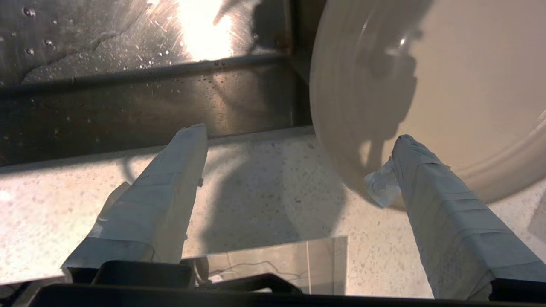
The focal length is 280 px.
Q1. From the camera's point of view, which is nearer: the spot at pixel 272,241 or the spot at pixel 414,96? Format: JSON
A1. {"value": "spot at pixel 414,96"}

Q2. I want to know how far the spot at pixel 514,46 is from the camera. [centimeters] No need to be exact. Format: JSON
A2. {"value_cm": 18}

Q3. Camera distance of the spot at pixel 494,54 in centimeters? No need to be exact. Format: JSON
A3. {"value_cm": 18}

Q4. Give me the direct distance from the spot at pixel 494,54 to the spot at pixel 443,65. [centimeters] No need to be exact. Format: JSON
A4. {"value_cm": 3}

Q5. i need the depth for the spot at pixel 443,65
[centimeters] No need to be exact. Format: JSON
A5. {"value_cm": 18}

